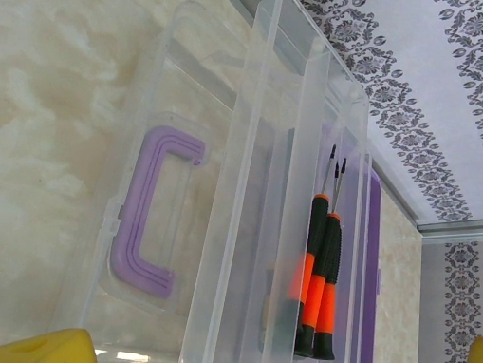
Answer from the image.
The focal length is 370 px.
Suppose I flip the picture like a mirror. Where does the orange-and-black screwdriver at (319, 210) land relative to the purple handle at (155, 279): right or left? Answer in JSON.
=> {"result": "left"}
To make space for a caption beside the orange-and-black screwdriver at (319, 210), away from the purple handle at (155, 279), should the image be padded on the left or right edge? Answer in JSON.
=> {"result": "right"}
